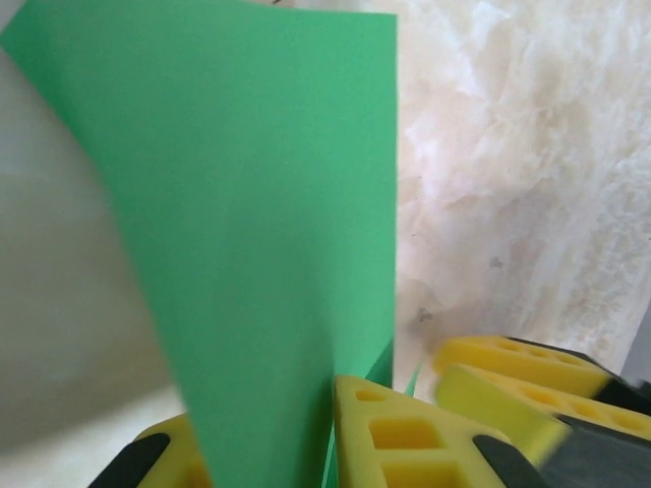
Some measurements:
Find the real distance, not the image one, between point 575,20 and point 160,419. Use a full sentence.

distance from point 575,20 to point 160,419 is roughly 21.3 cm

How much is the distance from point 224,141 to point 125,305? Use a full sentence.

Point 224,141 and point 125,305 are 4.0 cm apart.

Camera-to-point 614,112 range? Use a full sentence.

In this image, the depth of point 614,112 is roughly 22.5 cm.

